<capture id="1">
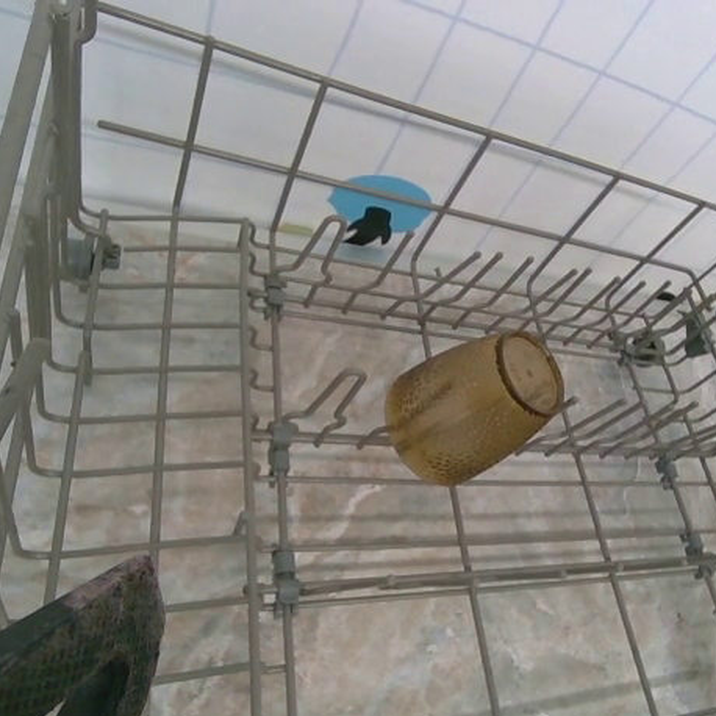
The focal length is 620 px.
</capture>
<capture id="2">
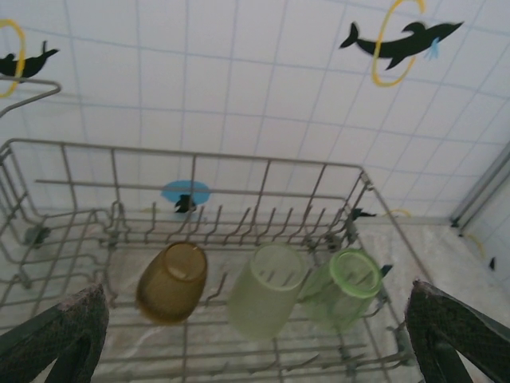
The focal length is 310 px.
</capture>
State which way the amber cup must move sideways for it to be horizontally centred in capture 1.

left

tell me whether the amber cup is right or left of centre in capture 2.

left

